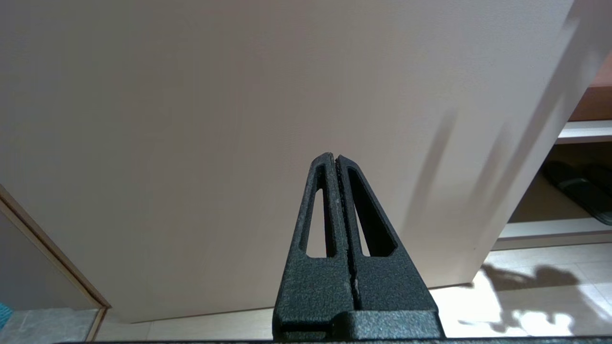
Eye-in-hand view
Checking: how far is the point at x=101, y=138 from my camera right now?
A) 458 millimetres
B) 995 millimetres
Answer: A
Checking: how far is the point at x=94, y=30 from my camera right now?
A) 2965 millimetres
B) 737 millimetres
C) 1478 millimetres
D) 368 millimetres
Answer: D
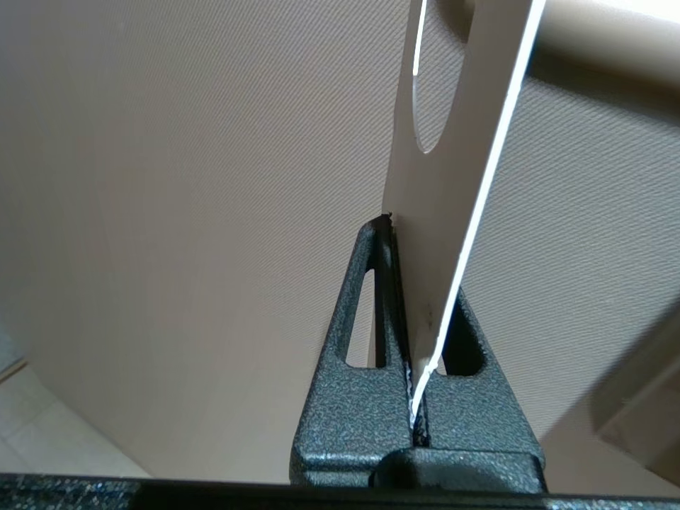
Checking: how far is the point at x=256, y=448 from my camera right now?
A) 478 millimetres
B) 858 millimetres
C) 1540 millimetres
Answer: A
Checking: how far is the point at x=559, y=289 from my camera right now?
A) 175 millimetres
B) 52 millimetres
C) 320 millimetres
D) 95 millimetres
Answer: A
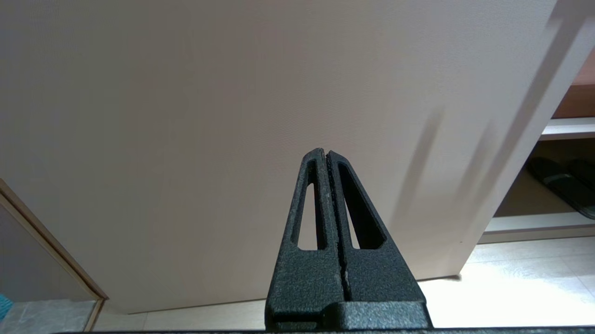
Checking: how far is the point at x=458, y=146 from my camera right now?
A) 963 millimetres
B) 556 millimetres
Answer: B
Checking: how far is the point at x=418, y=28 from my camera right now?
A) 190 millimetres
B) 412 millimetres
Answer: B
